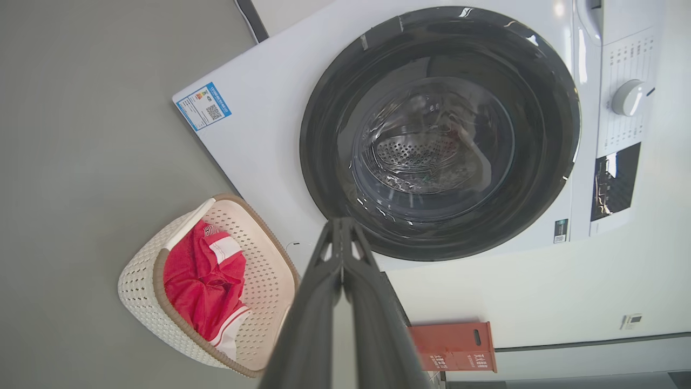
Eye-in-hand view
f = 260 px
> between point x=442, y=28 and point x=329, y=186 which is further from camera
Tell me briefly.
Looks like point x=329, y=186.
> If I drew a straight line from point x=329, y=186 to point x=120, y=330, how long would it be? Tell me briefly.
That's roughly 18.2 in.
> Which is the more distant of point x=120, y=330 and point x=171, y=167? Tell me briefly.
Point x=171, y=167 is the farther one.
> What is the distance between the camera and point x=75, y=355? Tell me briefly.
About 13.5 in from the camera.
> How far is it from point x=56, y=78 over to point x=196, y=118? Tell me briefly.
They're about 9.7 in apart.
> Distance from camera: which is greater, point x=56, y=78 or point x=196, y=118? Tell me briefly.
Point x=196, y=118.
